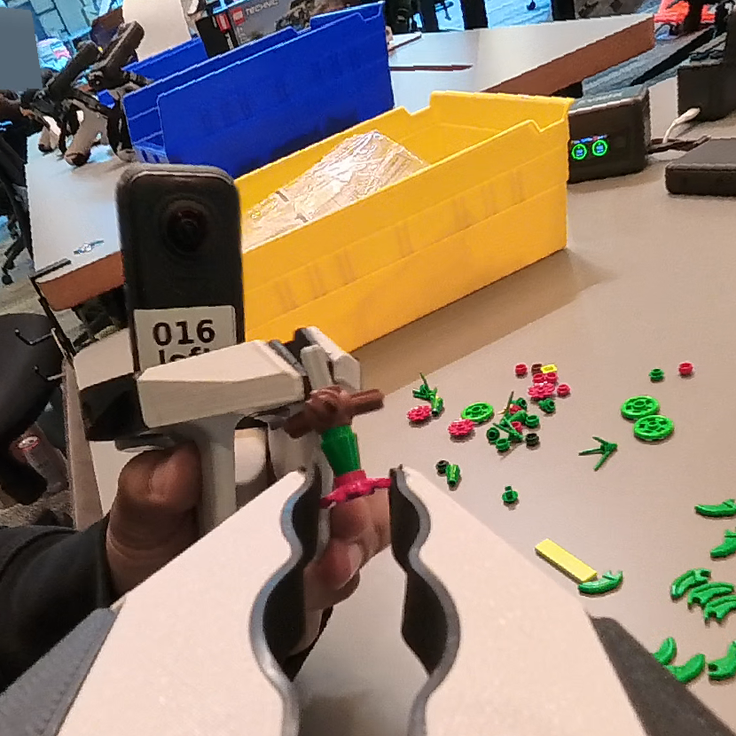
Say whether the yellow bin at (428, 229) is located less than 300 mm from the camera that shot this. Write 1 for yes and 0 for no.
0
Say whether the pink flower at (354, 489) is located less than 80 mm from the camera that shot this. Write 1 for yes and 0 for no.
0
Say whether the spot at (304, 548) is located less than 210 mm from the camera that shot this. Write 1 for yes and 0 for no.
1
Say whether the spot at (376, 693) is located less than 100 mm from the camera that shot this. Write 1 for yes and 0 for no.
0
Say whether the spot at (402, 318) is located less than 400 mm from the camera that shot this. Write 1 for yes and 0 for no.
0
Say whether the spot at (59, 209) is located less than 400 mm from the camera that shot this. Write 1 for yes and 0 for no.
0
